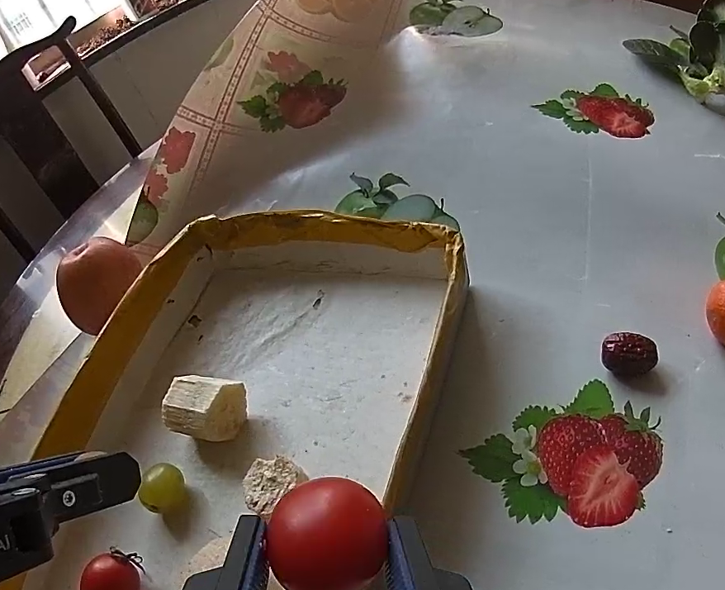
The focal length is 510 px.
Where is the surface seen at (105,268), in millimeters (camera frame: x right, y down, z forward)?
(-181, -25, 330)

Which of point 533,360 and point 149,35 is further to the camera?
point 149,35

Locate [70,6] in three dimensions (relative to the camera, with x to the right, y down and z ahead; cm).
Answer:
(-77.4, -86.8, 109.4)

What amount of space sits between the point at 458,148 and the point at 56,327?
0.404 meters

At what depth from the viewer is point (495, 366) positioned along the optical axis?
0.818 ft

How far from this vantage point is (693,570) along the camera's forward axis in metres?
0.153

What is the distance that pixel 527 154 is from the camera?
12.99 inches

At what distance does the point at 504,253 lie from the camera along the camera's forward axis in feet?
0.965

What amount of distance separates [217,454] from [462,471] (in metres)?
0.126

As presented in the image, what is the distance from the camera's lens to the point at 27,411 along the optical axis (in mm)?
303

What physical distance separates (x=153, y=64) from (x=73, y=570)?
49.15 inches

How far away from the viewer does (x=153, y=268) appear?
0.989 feet

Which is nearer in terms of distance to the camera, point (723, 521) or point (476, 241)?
point (723, 521)

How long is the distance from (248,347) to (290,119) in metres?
0.227

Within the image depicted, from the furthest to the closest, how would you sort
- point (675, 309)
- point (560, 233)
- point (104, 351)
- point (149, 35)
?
point (149, 35) → point (560, 233) → point (104, 351) → point (675, 309)

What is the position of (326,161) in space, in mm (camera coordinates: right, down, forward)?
(-26, -105, 386)

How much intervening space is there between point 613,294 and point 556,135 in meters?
0.135

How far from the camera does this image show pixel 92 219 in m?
0.591

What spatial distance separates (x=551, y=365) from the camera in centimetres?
24.2

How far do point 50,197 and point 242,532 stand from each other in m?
1.214

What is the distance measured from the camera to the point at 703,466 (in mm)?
184

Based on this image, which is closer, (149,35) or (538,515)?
(538,515)

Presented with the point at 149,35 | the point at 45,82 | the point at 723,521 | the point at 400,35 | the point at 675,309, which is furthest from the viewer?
the point at 149,35
